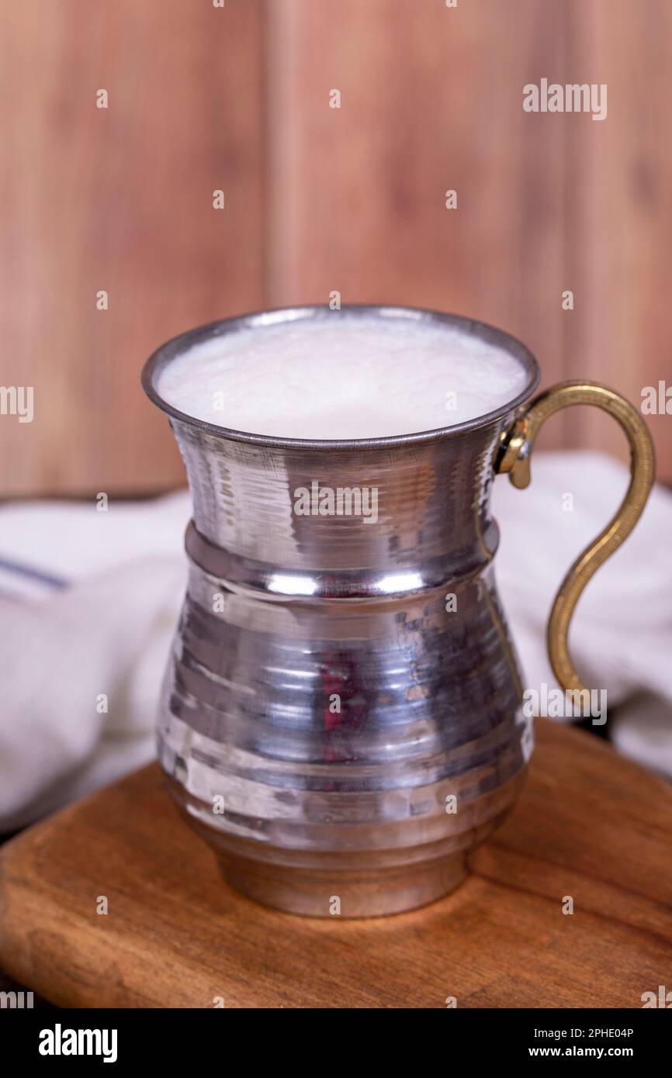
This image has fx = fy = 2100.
Question: Real size comparison: the cup base at (343, 887) versus the cup rim at (326, 312). Which is bigger?
Answer: cup rim

Question: With the gripper opened to 6 cm, will the curved brass handle at (615, 526) fit between the fingers? Answer yes or no.
Answer: Yes.

Question: From end to end, how long is the white foamy drink at (341, 376) in cm? Leave out the unit.
Answer: 8.0

Question: I'm about to grab the silver metal cup at (341, 652). How wide is it in cm? Leave out the unit.
Answer: 7.2

